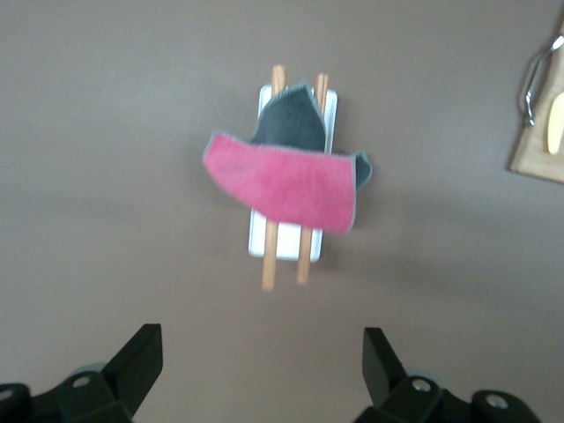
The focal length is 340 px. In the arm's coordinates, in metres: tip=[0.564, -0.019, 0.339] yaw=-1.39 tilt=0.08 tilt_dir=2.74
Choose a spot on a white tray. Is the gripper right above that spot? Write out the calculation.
White tray: pixel (288, 233)
Going straight down, the gripper lands at: (287, 221)
Error right in the image: about 0.000 m
Error up in the image: about -0.016 m
Image right, in the arm's axes = (cos(yaw), sin(yaw)) = (cos(-1.39), sin(-1.39)) = (0.180, -0.984)
Image up, in the arm's axes = (-sin(yaw), cos(yaw)) = (0.984, 0.180)
Move = error right * image right + error up * image up = 0.000 * (0.180, -0.984) + (-0.016) * (0.984, 0.180) = (-0.016, -0.003) m
Target = tip + move = (0.564, -0.019) + (-0.016, -0.003) = (0.548, -0.022) m
Length of the move = sqrt((-0.016)^2 + (-0.003)^2) = 0.016 m
Lined up (within 0.02 m)? 0.016 < 0.02, so yes
